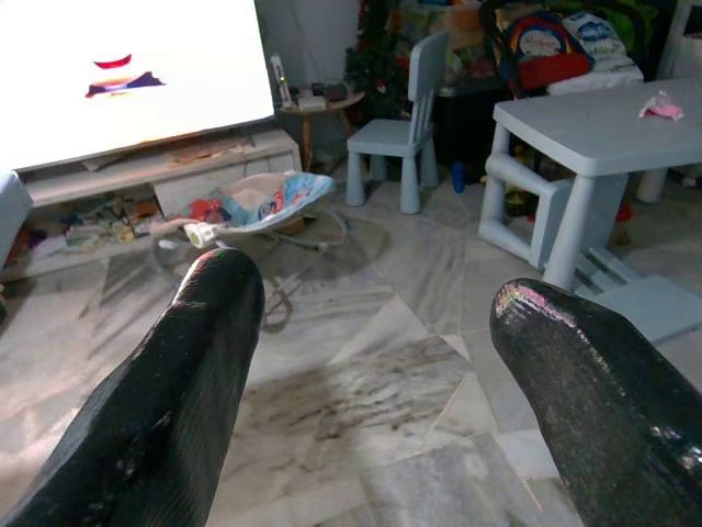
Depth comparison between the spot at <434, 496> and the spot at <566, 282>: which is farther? The spot at <566, 282>.
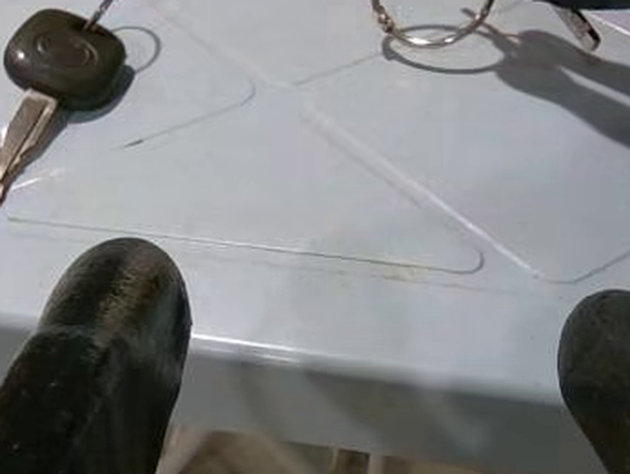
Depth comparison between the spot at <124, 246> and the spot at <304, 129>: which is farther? The spot at <304, 129>.
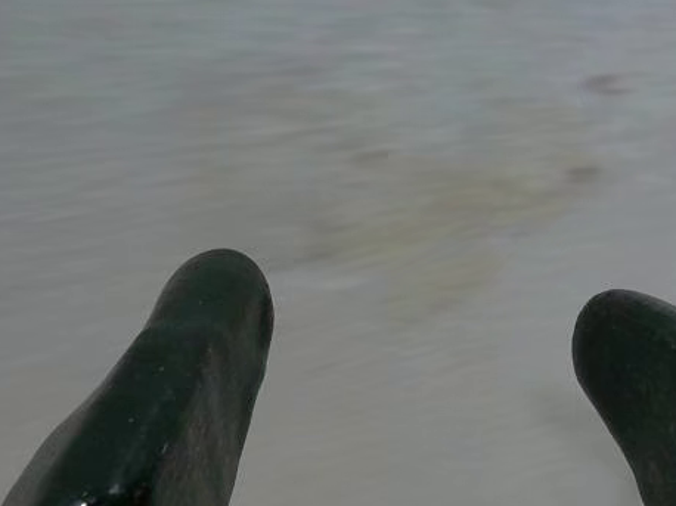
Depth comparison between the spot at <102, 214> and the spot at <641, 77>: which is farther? The spot at <641, 77>.
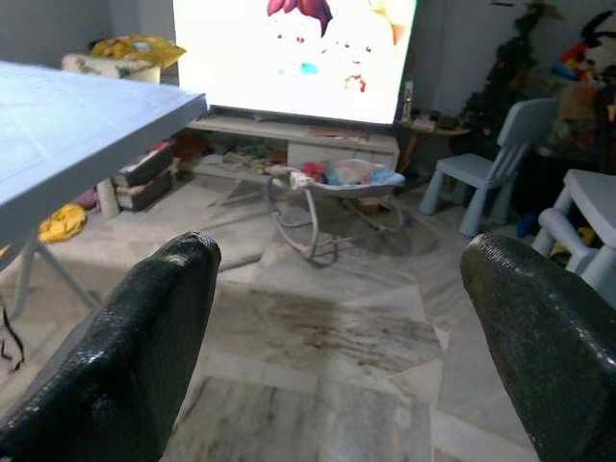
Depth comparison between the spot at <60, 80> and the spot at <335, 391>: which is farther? The spot at <335, 391>.
